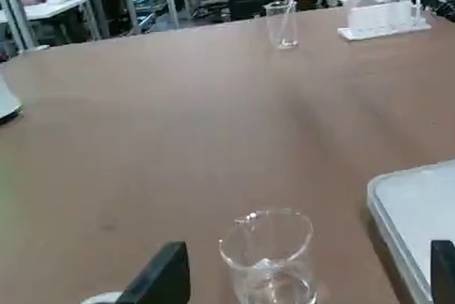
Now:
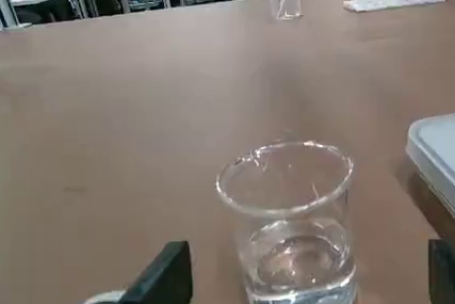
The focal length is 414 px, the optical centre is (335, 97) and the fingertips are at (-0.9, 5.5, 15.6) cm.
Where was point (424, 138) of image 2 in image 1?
[379, 195]
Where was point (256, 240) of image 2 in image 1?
[247, 277]
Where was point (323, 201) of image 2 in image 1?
[292, 257]
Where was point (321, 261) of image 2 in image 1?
[294, 293]
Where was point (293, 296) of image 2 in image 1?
out of view
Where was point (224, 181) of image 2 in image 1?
[224, 241]
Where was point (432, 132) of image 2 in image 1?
[386, 189]
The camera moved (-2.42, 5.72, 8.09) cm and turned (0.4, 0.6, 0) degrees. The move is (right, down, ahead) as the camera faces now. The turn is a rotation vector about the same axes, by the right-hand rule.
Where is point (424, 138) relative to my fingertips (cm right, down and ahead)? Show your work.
Same point in image 1: (379, 195)
Lens distortion: small
Corrected for the turn = (379, 195) rotated by (-0.4, -0.6, 0) degrees = (375, 198)
Disparity in y = 198 - 138 = 60 px
Pixels from centre = 198 - 97 = 101 px
Depth = (focal length · move down - pixels from centre · move ahead) / disparity = (414 · 5.72 - 101 · 8.09) / 60 = (2368.08 - 817.09) / 60 = 1550.99 / 60 = 25.8 cm
Right of the camera = (x - centre x) · depth / focal length = (424 - 335) · 25.8 / 414 = 5.5 cm
Down from the camera = (y - centre y) · depth / focal length = (138 - 97) · 25.8 / 414 = 2.6 cm
From the fingertips = (right, down, depth) - fingertips = (5.5, 2.6, 25.8) - (-0.9, 5.5, 15.6) = (6.4, -2.9, 10.2) cm
Between the fingers? no
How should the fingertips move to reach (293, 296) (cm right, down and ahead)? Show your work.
Same point in image 1: out of view, so can't triangulate
Estimated depth ≈ 17.0 cm
Right of the camera = (x - centre x) · depth / focal length = (293 - 335) · 17.0 / 414 = -1.7 cm
Down from the camera = (y - centre y) · depth / focal length = (296 - 97) · 17.0 / 414 = 8.2 cm
From the fingertips = (right, down, depth) - fingertips = (-1.7, 8.2, 17.0) - (-0.9, 5.5, 15.6) = (-0.8, 2.7, 1.4) cm
Between the fingers? no
